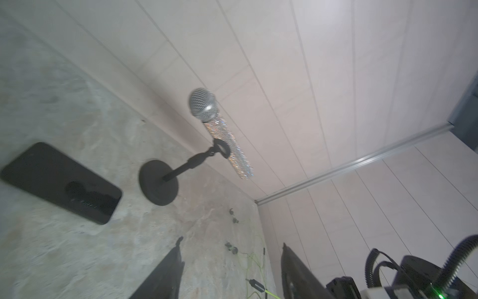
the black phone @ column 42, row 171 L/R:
Left
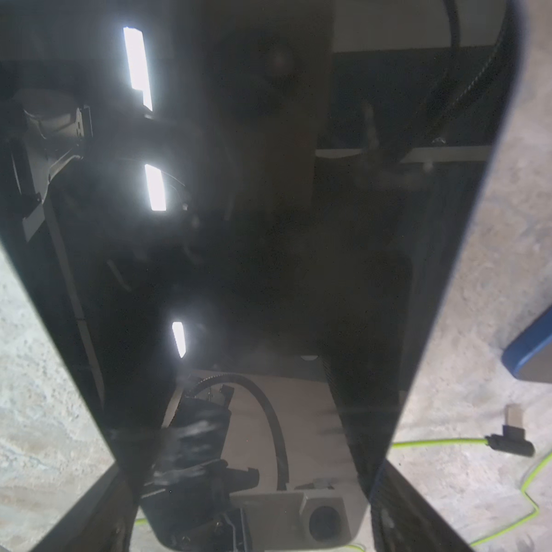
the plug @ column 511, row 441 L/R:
Right
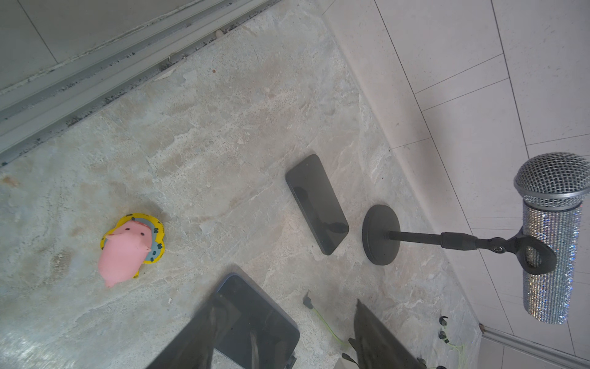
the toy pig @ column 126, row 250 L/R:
Left
